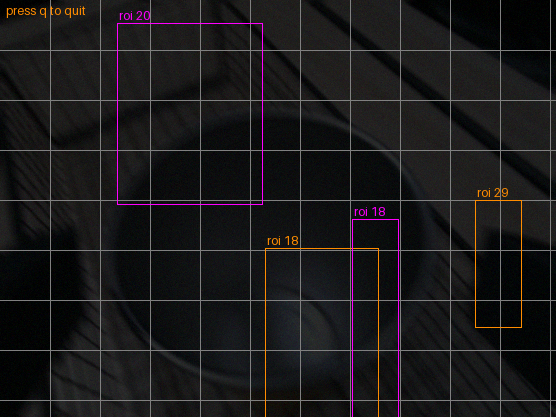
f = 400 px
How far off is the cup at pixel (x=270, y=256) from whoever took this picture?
18.7 cm
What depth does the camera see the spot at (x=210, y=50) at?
34.8 cm
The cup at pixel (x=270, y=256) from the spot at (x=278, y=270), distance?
1.2 cm
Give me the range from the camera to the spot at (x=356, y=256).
15.6 cm
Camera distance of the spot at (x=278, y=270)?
19.5 cm
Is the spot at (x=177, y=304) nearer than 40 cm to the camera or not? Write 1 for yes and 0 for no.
1
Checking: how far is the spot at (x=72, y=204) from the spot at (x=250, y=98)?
15.3 cm
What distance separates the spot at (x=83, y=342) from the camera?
19.2 cm
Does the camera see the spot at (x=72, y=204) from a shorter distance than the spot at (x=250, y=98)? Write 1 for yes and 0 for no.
1
